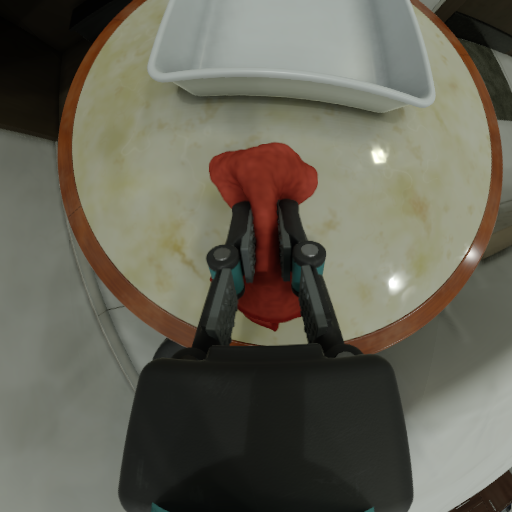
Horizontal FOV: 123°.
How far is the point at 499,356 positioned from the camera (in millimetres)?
185

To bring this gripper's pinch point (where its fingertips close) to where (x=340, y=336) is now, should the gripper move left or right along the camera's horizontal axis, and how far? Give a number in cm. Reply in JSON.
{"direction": "right", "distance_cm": 2.5}

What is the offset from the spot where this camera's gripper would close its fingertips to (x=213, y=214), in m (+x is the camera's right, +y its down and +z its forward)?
(-0.047, -0.026, 0.089)

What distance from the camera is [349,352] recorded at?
0.211 feet

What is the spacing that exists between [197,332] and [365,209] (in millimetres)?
199

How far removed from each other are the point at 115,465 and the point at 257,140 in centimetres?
110.2

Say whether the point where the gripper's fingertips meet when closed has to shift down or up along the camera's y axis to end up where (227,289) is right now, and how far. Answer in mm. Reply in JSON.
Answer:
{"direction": "down", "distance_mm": 28}

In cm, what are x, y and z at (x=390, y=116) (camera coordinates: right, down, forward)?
(14.3, -14.9, 19.4)

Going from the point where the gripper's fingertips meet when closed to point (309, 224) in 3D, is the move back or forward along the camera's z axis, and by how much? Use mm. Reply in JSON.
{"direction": "forward", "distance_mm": 85}

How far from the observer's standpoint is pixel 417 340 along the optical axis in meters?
0.315

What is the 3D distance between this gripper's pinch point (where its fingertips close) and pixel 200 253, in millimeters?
115

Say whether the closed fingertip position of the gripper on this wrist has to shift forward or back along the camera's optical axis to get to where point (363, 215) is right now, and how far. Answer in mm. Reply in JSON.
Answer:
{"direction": "forward", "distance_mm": 80}

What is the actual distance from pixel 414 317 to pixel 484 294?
30.4 centimetres

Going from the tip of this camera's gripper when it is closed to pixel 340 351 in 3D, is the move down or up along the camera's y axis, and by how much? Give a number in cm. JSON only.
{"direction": "down", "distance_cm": 4.4}

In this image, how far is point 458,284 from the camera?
221 millimetres

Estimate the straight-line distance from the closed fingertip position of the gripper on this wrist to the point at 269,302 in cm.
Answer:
4.1

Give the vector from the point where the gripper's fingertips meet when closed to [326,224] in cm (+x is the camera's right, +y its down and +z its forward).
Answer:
(6.2, -1.6, 8.4)

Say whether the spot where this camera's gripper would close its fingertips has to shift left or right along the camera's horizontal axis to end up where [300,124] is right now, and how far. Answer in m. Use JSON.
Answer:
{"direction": "right", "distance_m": 0.037}

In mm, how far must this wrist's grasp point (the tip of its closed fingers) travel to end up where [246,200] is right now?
24

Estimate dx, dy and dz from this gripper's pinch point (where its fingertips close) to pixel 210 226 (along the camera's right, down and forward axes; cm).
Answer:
(-5.0, -1.4, 9.1)
